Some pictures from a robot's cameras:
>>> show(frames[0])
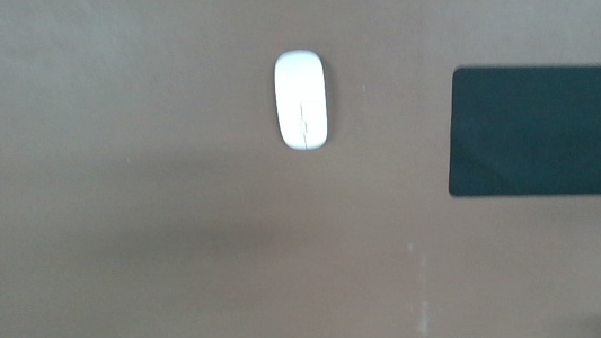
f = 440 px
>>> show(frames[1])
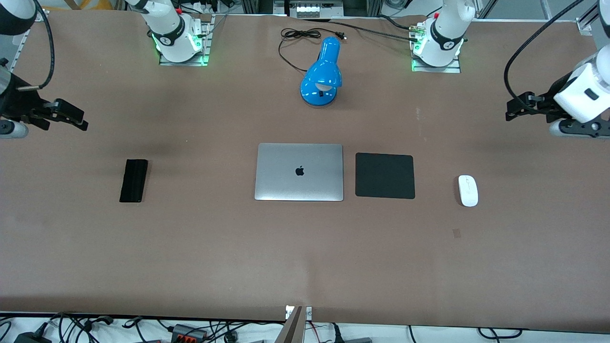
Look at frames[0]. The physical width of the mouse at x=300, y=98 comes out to 2.4 inches.
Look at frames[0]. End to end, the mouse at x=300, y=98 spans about 4.6 inches.
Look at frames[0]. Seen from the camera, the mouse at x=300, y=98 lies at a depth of 20.4 inches.
